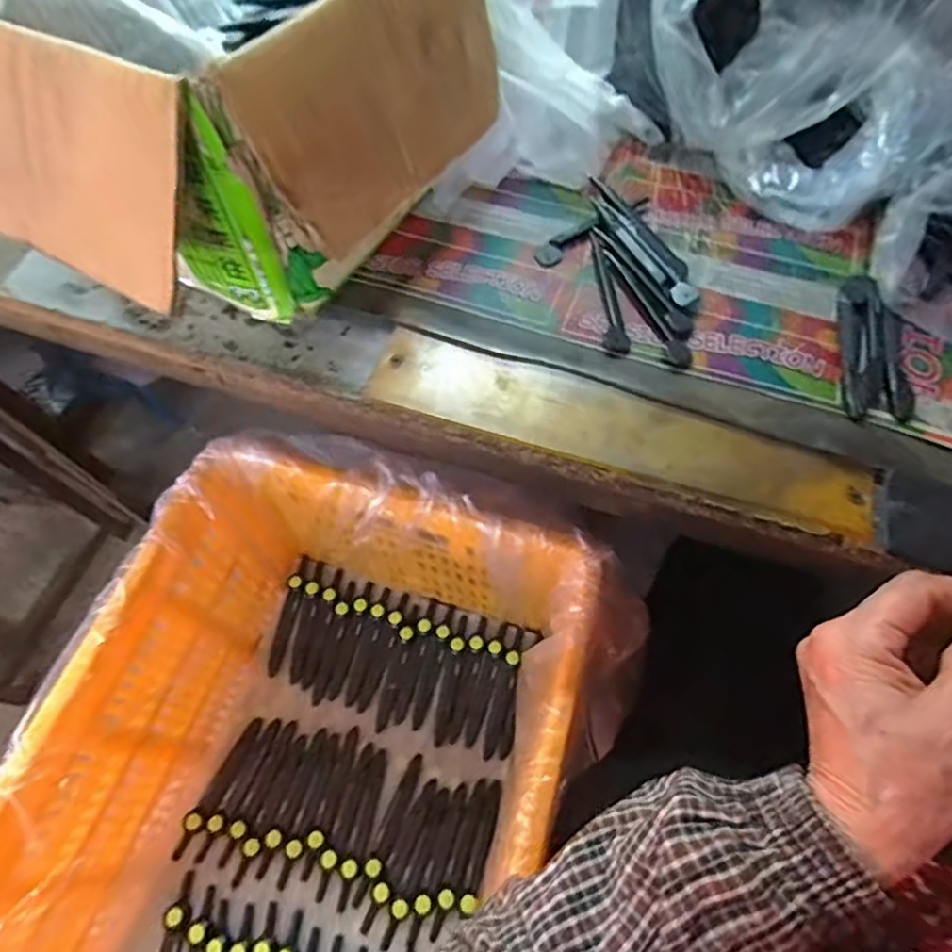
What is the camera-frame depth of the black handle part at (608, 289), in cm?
38.3
